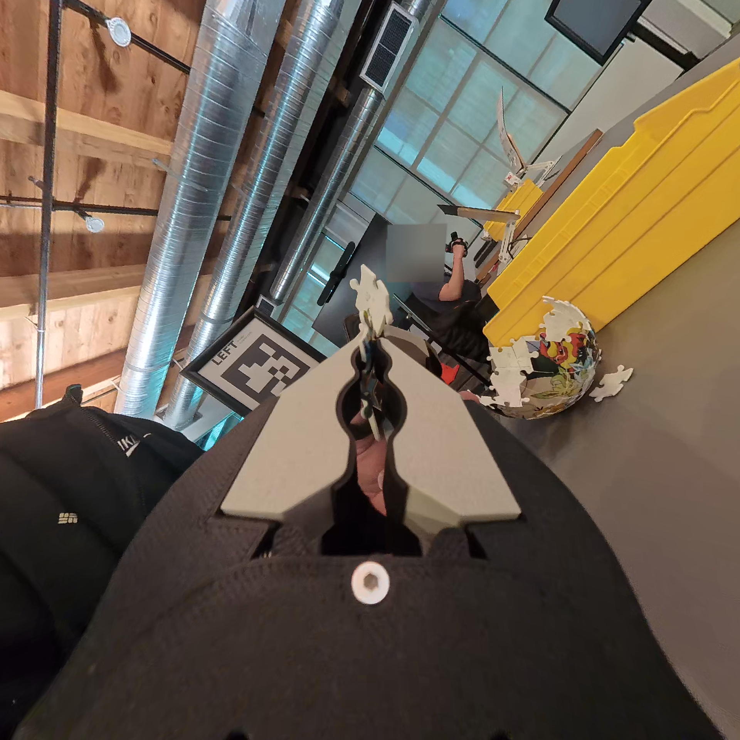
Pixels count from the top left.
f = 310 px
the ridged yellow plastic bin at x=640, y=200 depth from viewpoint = 28.7 centimetres
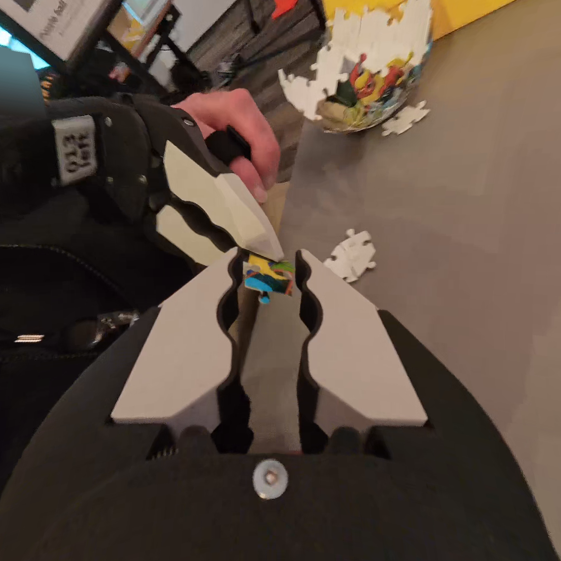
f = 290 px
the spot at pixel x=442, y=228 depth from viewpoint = 21.0 centimetres
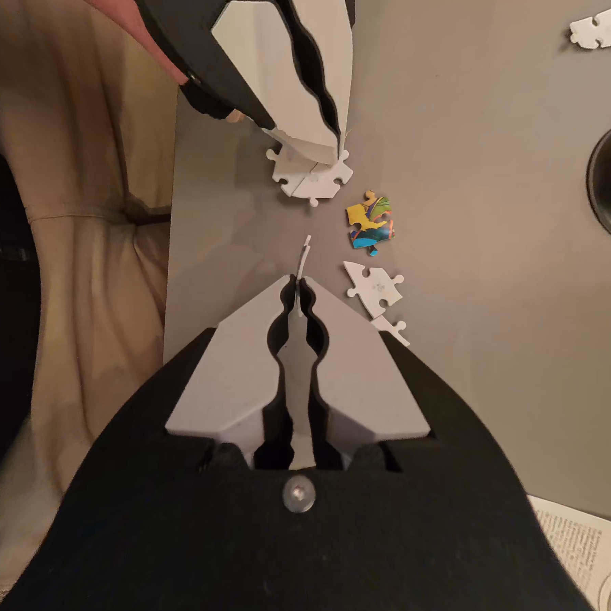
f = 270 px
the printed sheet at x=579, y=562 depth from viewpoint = 18.2 centimetres
